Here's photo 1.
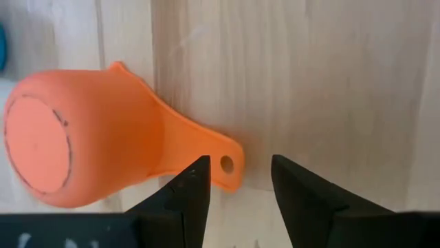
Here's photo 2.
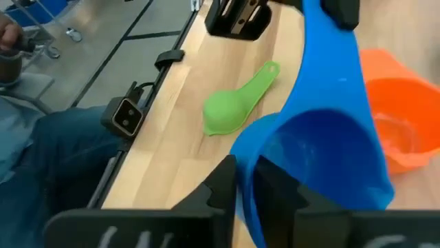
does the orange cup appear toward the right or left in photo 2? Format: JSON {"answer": "right"}
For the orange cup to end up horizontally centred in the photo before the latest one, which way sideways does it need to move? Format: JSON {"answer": "right"}
